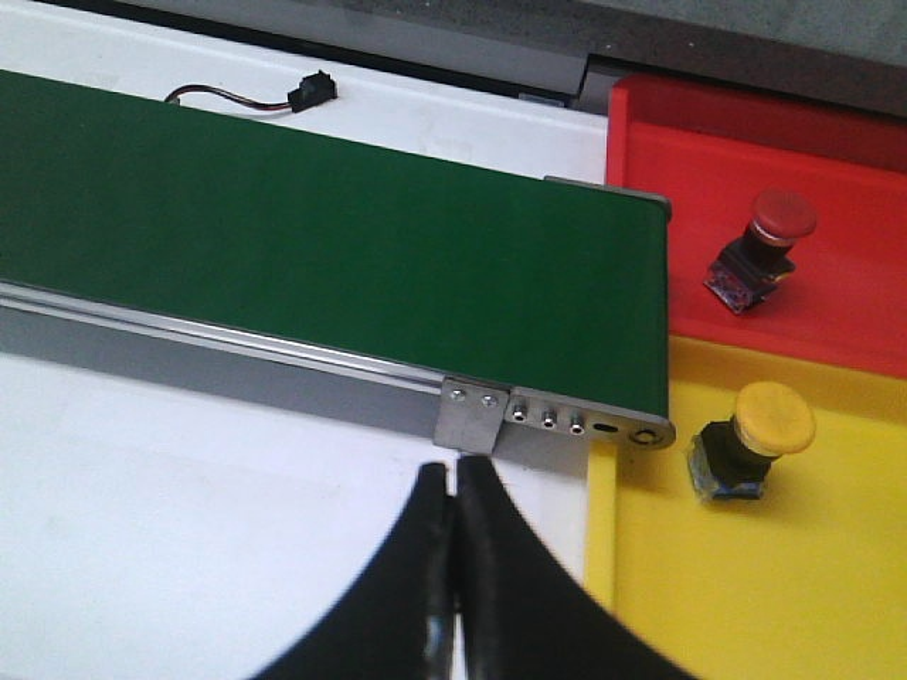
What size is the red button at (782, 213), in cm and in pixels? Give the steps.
Physical size ≈ 3.5 cm
Edge pixels: (754, 213), (815, 213)
Apparent size = 815 − 754 = 61 px
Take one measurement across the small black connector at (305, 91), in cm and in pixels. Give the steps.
Physical size ≈ 3.8 cm
Edge pixels: (288, 99), (333, 81)
Apparent size = √((333 − 288)² + (99 − 81)²) = 48 px
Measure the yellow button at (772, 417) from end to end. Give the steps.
Physical size ≈ 3.7 cm
Edge pixels: (736, 424), (811, 411)
Apparent size = √((811 − 736)² + (424 − 411)²) = 76 px
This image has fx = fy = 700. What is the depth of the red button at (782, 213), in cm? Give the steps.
Distance = focal length × physical size ÷ apparent size = 700 × 3.5 ÷ 61 = 40.2 cm
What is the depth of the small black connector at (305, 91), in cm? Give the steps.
Distance = focal length × physical size ÷ apparent size = 700 × 3.8 ÷ 48 = 55.4 cm
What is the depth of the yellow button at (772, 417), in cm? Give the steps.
Distance = focal length × physical size ÷ apparent size = 700 × 3.7 ÷ 76 = 34.1 cm
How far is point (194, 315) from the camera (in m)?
0.339
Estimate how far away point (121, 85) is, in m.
0.538
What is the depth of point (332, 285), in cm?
35.8
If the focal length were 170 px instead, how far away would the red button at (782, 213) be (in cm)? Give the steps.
Distance = focal length × physical size ÷ apparent size = 170 × 3.5 ÷ 61 = 9.8 cm
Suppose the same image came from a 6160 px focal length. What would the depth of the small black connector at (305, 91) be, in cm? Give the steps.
Distance = focal length × physical size ÷ apparent size = 6160 × 3.8 ÷ 48 = 487.7 cm
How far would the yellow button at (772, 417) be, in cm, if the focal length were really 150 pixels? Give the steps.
Distance = focal length × physical size ÷ apparent size = 150 × 3.7 ÷ 76 = 7.3 cm
